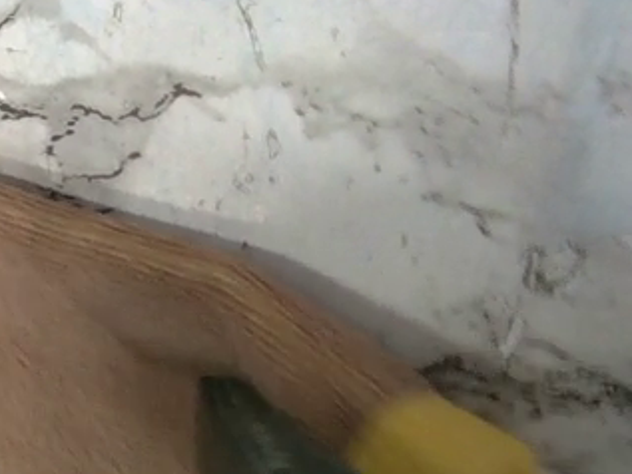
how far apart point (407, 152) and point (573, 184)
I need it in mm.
22 millimetres.

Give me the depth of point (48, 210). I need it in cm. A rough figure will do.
16 centimetres.

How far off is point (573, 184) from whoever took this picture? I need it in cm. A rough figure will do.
12 centimetres.

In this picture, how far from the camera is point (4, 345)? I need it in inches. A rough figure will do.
7 inches.

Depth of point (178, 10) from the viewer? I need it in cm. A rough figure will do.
14 centimetres.

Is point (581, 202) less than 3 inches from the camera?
No.

